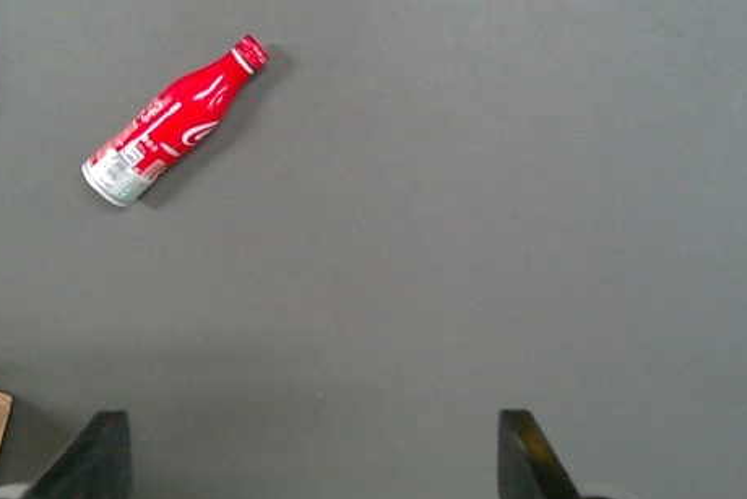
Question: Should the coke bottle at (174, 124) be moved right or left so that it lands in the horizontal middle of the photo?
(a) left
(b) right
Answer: (b) right

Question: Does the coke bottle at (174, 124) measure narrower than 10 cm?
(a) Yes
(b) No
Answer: (a) Yes

